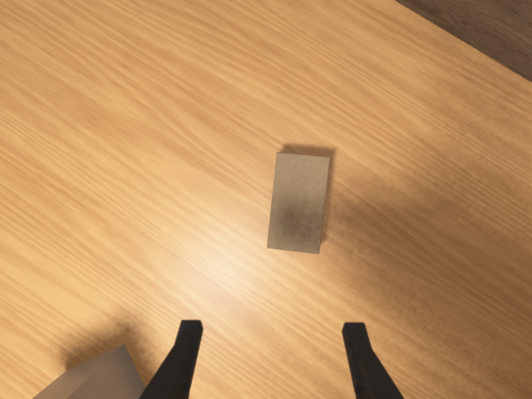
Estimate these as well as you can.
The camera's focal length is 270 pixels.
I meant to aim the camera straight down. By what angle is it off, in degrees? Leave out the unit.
4
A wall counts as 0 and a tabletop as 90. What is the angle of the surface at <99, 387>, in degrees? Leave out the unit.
0
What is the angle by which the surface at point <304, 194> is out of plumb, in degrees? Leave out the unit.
90
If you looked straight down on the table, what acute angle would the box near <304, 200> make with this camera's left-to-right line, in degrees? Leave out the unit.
84
